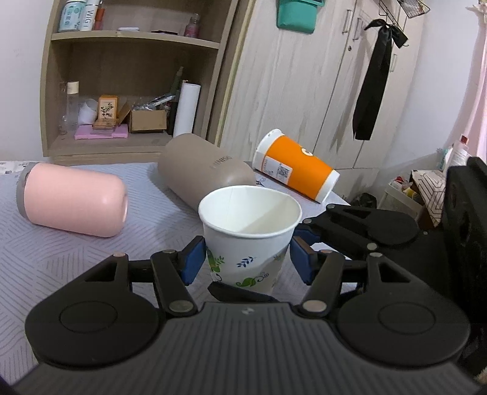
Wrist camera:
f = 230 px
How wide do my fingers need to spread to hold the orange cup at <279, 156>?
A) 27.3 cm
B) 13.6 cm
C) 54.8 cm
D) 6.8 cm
D)
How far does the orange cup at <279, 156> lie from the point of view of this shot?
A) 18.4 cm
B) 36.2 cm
B)
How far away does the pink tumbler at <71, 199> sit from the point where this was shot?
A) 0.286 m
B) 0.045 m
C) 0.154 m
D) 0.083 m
C)
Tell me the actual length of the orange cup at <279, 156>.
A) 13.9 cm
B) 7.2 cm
A)
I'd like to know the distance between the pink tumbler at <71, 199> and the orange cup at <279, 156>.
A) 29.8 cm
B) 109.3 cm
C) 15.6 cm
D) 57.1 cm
A)
